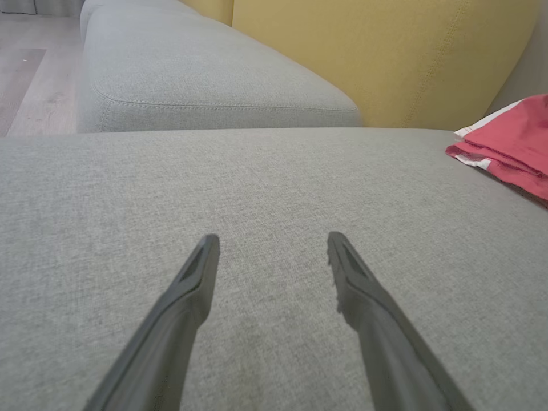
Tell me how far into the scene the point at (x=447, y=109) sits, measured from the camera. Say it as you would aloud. six hundred twenty-six millimetres
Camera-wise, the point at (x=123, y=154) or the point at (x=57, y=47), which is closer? the point at (x=123, y=154)
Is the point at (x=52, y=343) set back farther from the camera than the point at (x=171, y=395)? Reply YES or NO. YES
